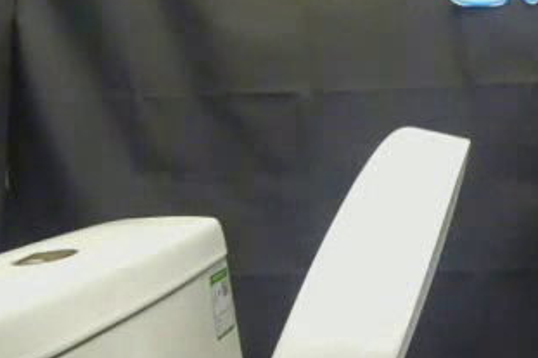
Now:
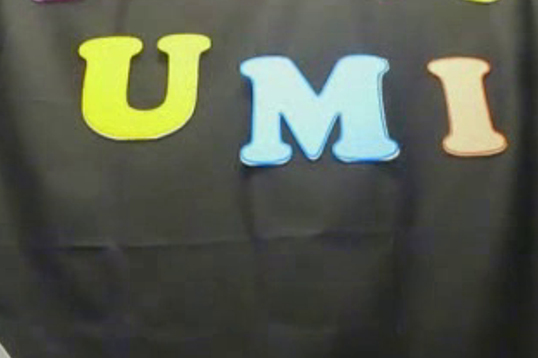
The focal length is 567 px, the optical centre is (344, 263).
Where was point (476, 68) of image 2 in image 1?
out of view
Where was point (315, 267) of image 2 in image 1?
out of view
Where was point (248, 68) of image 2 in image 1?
out of view
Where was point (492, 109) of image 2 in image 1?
out of view
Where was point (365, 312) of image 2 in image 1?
out of view
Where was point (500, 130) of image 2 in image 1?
out of view
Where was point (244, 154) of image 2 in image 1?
out of view
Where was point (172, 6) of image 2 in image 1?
out of view
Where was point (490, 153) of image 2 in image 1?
out of view
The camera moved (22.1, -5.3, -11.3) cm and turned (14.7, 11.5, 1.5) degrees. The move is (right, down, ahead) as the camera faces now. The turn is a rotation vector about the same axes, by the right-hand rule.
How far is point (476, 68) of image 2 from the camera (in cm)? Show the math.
Match in image 1: out of view, so can't triangulate
Estimated depth ≈ 137.7 cm
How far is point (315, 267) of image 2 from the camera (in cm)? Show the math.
Match in image 1: out of view, so can't triangulate
Estimated depth ≈ 125.5 cm
